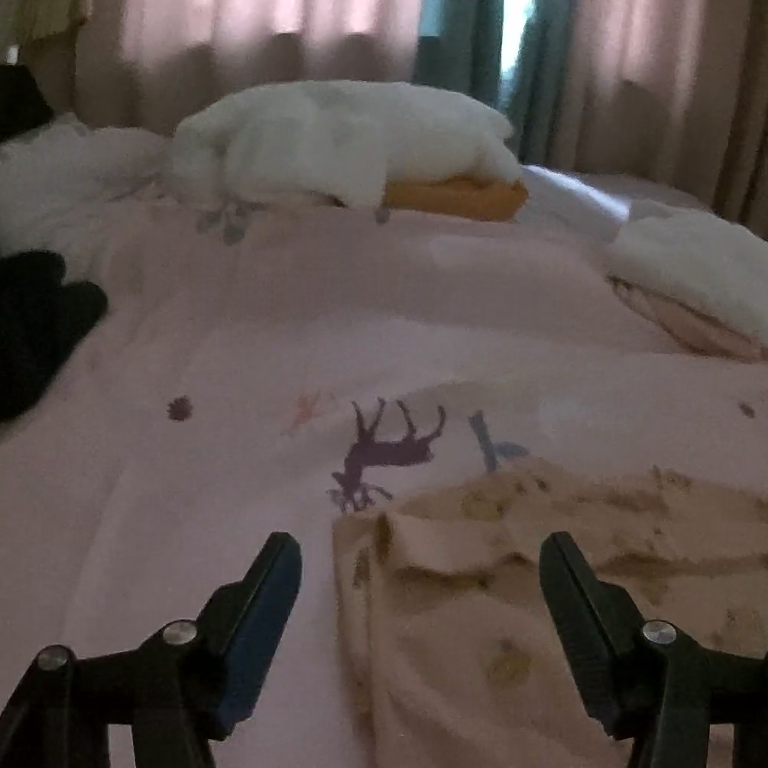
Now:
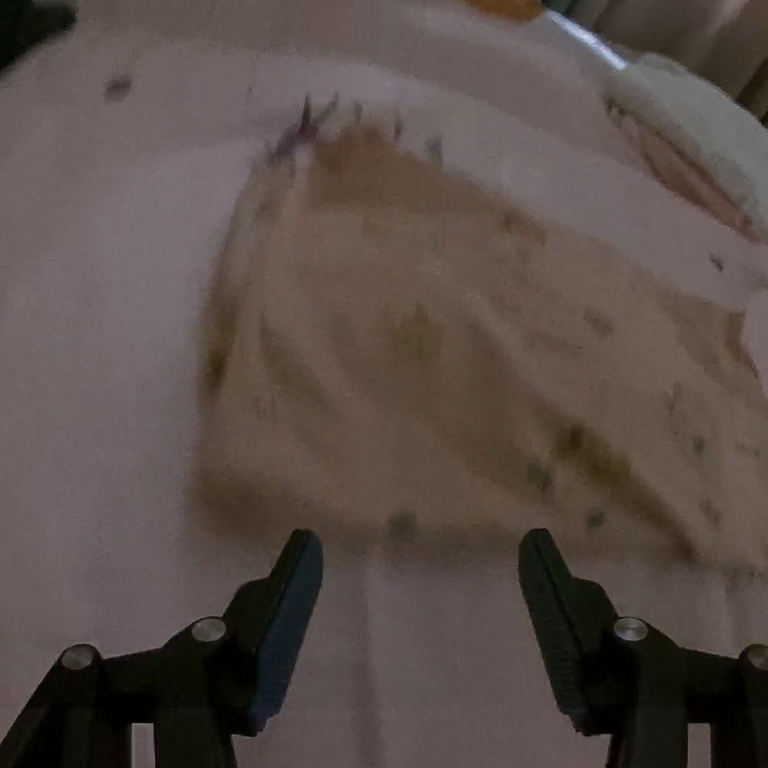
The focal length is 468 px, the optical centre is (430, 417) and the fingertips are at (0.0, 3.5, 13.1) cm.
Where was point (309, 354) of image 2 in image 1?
[428, 702]
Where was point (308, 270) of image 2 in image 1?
[411, 637]
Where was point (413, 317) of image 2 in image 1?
[499, 648]
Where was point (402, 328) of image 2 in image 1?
[492, 660]
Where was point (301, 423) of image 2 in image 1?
[433, 754]
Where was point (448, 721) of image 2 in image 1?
out of view
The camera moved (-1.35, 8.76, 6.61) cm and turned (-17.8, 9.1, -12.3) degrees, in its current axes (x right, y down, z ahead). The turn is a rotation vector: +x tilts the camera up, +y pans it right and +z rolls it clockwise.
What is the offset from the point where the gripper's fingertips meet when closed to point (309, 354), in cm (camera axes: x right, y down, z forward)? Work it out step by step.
Match in image 1: (428, 702)
Lens distortion: too large to triangulate
Depth by eye ≈ 16.1 cm
Right of the camera = (x - centre x) × depth / focal length = (309 - 430) × 16.1 / 468 = -4.2 cm
Down from the camera = (y - centre y) × depth / focal length = (354 - 417) × 16.1 / 468 = -2.2 cm
From the fingertips = (right, down, depth) - fingertips = (-4.2, -2.2, 16.1) - (0.0, 3.5, 13.1) = (-4.2, -5.7, 3.0) cm
Would closing now pinch that exact spot? no
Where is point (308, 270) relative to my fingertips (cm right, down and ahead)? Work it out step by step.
Match in image 1: (411, 637)
Lens distortion: too large to triangulate
Depth by eye ≈ 18.3 cm
Right of the camera ≈ -5.1 cm
Down from the camera ≈ -6.1 cm
From the fingertips = (right, down, depth) - fingertips = (-5.1, -6.1, 18.3) - (0.0, 3.5, 13.1) = (-5.1, -9.6, 5.2) cm
Would closing now pinch that exact spot? no
